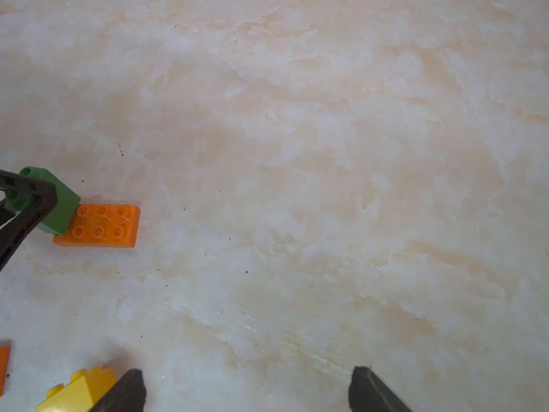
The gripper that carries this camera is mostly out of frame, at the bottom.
Sideways and up-down adjustment to point the claw at the green lego brick @ (x=54, y=224)? (in cm) -> 14.2 cm to the left, then 0.4 cm up
you're the gripper. is the orange brick @ (x=105, y=224) less than 9 cm from your fingertips? Answer yes or no. -> no
Teleop check — nudging the hand 8 cm forward, would it still be short of the green lego brick @ (x=54, y=224)? Answer yes or no. -> yes
